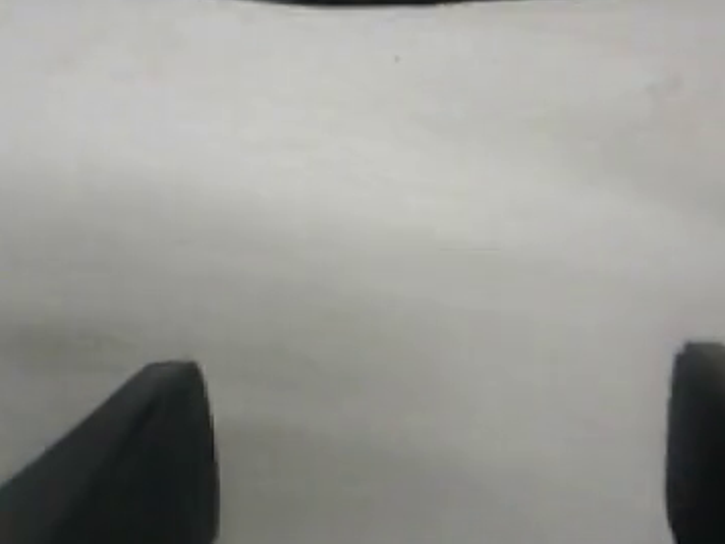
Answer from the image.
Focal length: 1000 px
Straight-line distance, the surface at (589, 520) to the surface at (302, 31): 11.1 cm.
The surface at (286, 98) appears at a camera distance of 18.3 cm.
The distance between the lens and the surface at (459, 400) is 19.4 cm.
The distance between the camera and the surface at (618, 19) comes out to 19.6 cm.
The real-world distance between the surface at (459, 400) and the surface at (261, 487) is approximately 4.0 cm.
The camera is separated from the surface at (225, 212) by 18.2 cm.
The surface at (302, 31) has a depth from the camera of 18.3 cm.
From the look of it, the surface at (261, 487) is 18.7 cm from the camera.
